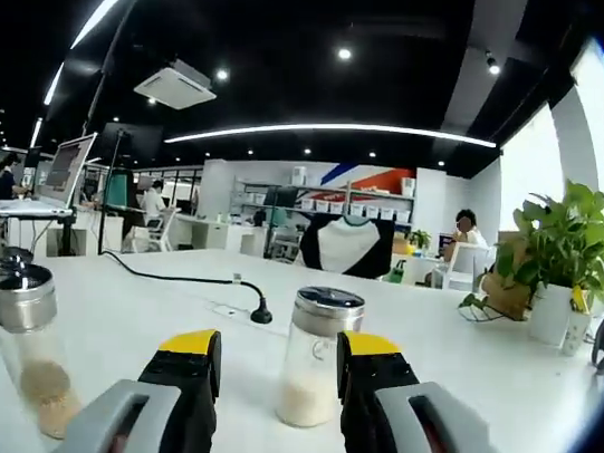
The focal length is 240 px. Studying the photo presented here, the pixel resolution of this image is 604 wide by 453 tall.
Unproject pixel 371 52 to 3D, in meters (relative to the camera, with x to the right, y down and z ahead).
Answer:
(0.848, -1.970, 2.072)

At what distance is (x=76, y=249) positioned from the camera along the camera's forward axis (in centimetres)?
135.1

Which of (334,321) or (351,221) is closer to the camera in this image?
(334,321)

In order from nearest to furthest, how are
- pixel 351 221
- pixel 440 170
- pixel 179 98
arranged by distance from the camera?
pixel 351 221 < pixel 179 98 < pixel 440 170

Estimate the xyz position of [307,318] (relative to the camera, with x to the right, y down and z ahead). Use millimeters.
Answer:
(5, 64, 156)

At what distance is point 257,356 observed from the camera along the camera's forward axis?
260 millimetres

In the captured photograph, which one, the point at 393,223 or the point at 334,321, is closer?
the point at 334,321

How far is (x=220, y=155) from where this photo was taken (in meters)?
5.901

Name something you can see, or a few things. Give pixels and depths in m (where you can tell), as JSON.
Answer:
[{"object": "pale-filled bottle", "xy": [315, 356], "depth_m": 0.148}, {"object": "potted plant", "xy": [555, 267]}, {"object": "brown-grain bottle", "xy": [25, 345]}]

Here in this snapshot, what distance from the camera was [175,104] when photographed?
284.9 centimetres

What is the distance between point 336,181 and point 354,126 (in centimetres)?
189.5

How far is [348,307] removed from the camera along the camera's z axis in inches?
6.11

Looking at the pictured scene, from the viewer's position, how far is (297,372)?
6.18 inches

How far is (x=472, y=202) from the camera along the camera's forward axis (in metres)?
4.015

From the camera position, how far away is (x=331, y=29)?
5.964 feet

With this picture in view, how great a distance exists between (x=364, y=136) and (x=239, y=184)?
317.9 cm

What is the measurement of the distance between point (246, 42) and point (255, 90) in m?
1.130

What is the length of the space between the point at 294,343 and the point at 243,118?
15.583 ft
